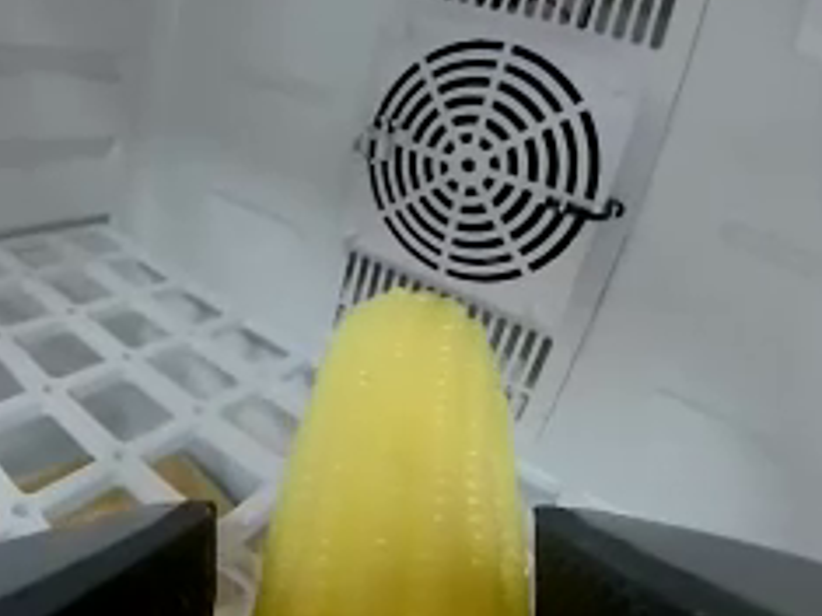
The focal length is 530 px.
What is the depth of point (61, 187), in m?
0.228
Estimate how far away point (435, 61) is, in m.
0.175
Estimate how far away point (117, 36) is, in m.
0.222
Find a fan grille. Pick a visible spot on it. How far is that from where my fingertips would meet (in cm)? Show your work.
Where the fingertips would meet: pixel (343, 490), depth: about 10.7 cm
Fan grille: pixel (484, 148), depth: about 16.8 cm
Forward = object depth - fingertip depth = 16.8 - 10.7 = 6.1 cm
Right of the fingertips: about 4.2 cm
Down from the fingertips: about -8.3 cm
Straight-line distance = sqrt(forward^2 + right^2 + down^2) = sqrt(6.1^2 + 4.2^2 + (-8.3)^2) = 11.1 cm
